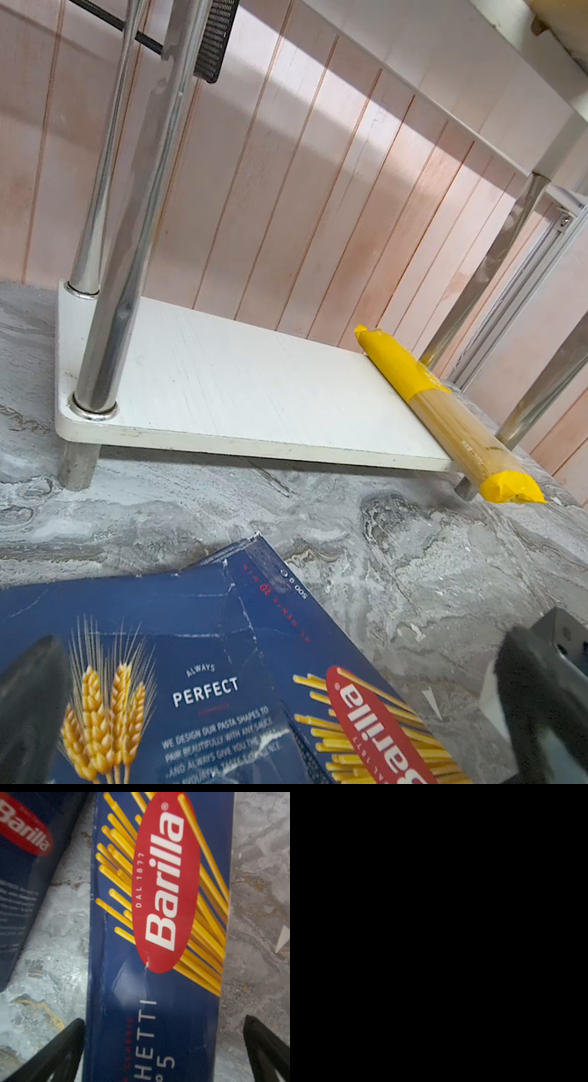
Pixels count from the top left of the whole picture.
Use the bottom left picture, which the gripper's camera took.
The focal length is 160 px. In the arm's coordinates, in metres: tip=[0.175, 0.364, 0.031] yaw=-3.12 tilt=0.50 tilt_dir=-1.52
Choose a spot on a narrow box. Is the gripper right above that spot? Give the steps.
Narrow box: pixel (162, 904)
Going straight down, the gripper lands at: (165, 1027)
Offset right in the image ~ -0.002 m
Offset up in the image ~ 0.063 m
Image right, in the arm's axes = (cos(yaw), sin(yaw)) = (cos(-3.12), sin(-3.12)) = (-1.000, -0.022)
Image up, in the arm's axes = (-sin(yaw), cos(yaw)) = (0.022, -1.000)
Move = offset right * image right + offset up * image up = -0.002 * (-1.000, -0.022) + 0.063 * (0.022, -1.000) = (0.003, -0.063) m
New position = tip + move = (0.175, 0.364) + (0.003, -0.063) = (0.178, 0.301) m
Distance to move = sqrt(0.003**2 + (-0.063)**2) = 0.063 m
Lined up (within 0.02 m)? 0.063 >= 0.02, so no
